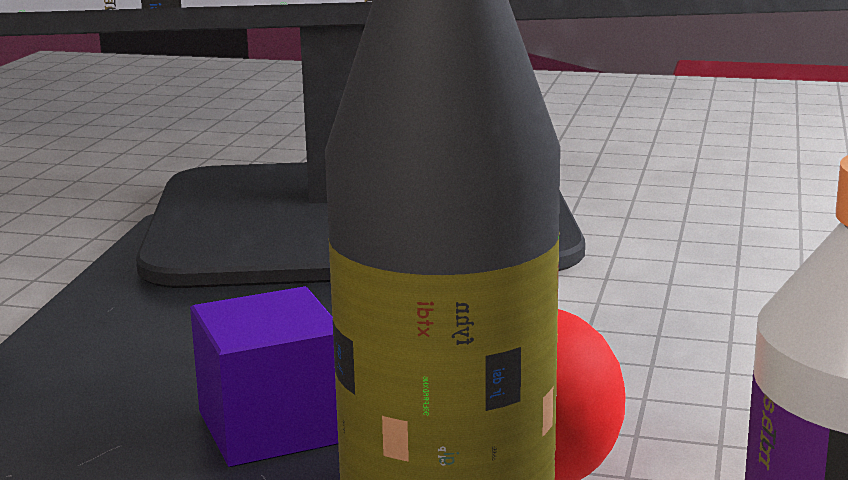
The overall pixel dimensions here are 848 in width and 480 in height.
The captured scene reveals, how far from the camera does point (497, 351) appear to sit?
319 mm

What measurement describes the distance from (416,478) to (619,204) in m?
0.41

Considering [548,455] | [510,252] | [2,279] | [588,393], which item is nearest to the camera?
[510,252]

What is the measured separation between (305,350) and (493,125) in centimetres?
16.8

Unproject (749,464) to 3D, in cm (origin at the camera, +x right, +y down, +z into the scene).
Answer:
(8.5, 5.8, 33.5)

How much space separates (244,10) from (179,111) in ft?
0.98

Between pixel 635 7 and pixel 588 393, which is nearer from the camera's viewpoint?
pixel 588 393

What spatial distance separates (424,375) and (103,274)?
13.62 inches

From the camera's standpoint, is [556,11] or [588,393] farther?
[556,11]

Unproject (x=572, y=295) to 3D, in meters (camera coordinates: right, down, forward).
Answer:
(0.069, 0.026, 0.596)

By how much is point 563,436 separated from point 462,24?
154 millimetres

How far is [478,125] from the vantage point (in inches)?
11.88

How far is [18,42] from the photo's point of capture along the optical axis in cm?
437.6

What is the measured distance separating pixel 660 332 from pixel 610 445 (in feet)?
0.48

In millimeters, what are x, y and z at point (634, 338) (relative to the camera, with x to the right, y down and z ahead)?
(90, 42, 551)

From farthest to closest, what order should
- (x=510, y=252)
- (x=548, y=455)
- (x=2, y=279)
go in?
1. (x=2, y=279)
2. (x=548, y=455)
3. (x=510, y=252)

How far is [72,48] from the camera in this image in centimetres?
426.4

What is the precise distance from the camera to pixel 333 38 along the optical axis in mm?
661

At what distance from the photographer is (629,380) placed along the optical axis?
0.51 m

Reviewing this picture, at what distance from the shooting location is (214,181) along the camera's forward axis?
28.79 inches

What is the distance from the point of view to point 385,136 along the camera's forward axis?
30.4 cm

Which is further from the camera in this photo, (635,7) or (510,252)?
(635,7)

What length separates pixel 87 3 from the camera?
2.092 feet
